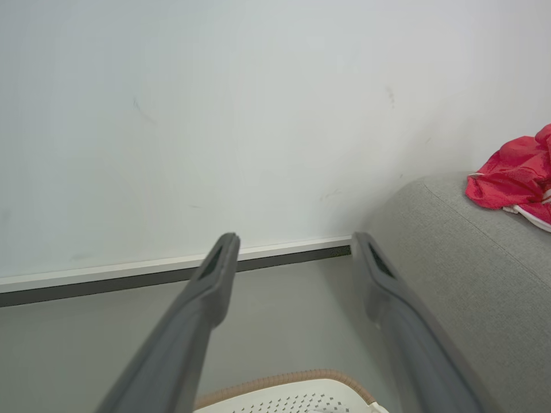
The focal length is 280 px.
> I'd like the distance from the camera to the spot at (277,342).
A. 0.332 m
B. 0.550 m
B
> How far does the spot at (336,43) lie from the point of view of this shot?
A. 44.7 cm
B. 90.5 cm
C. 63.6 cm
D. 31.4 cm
A
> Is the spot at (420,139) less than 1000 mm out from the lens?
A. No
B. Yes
B
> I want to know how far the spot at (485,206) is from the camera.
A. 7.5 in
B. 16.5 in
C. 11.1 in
B
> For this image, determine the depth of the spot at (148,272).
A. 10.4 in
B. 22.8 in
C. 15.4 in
B
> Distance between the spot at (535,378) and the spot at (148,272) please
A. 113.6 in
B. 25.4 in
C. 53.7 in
B
